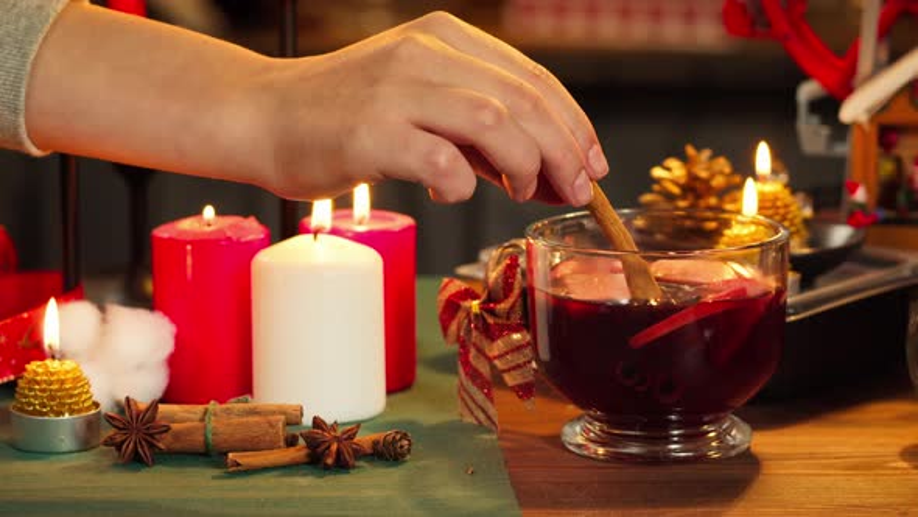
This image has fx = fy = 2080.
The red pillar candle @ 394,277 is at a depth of 97.2 centimeters.
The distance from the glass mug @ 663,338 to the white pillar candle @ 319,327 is 16.1 centimeters.
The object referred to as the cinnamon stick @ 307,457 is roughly 7.7 centimeters long.
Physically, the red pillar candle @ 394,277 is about 9.5 centimeters in length.
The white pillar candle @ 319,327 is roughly 5.8 centimeters across.
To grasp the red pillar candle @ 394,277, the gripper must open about 5.7 centimeters.
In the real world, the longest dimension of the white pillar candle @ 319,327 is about 8.2 centimeters.
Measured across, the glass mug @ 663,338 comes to 10.7 centimeters.
